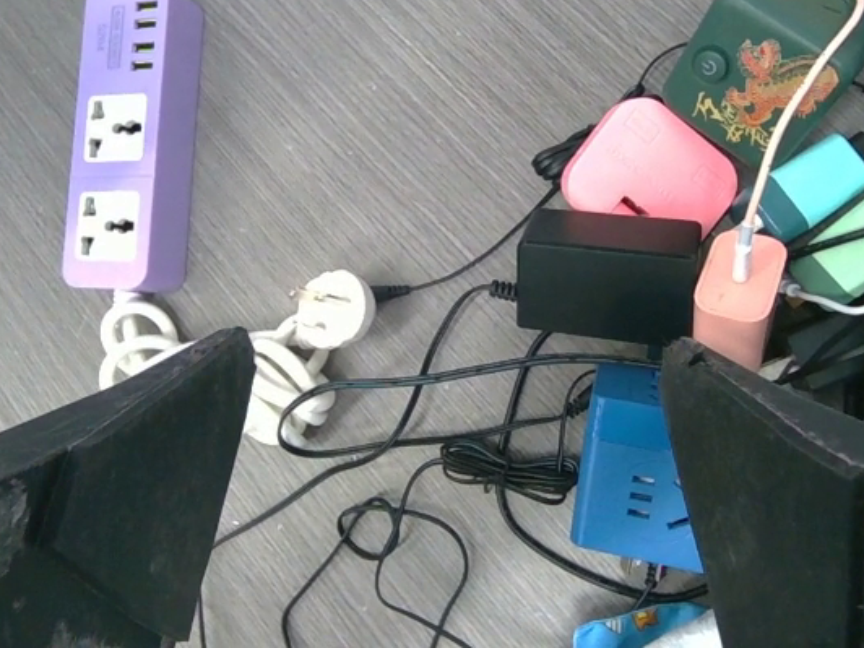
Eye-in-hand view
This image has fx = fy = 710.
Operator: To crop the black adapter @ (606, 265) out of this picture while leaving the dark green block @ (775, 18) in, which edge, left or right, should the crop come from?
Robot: left
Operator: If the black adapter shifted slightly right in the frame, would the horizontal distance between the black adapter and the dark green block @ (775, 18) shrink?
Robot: yes
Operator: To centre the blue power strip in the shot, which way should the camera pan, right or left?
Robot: right
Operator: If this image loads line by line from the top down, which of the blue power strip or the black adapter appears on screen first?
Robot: the black adapter
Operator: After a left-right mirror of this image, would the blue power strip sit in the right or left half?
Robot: left
